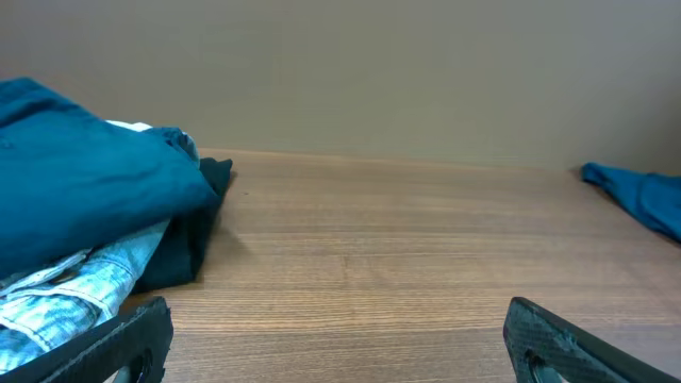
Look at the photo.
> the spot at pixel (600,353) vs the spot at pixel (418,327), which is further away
spot at pixel (418,327)
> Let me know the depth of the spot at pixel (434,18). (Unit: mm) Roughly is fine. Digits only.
529
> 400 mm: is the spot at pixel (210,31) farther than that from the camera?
Yes.
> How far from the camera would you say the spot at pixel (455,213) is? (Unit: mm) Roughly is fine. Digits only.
508
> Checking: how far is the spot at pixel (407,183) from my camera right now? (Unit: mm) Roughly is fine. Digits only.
572
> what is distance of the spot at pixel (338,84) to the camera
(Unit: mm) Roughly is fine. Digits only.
567
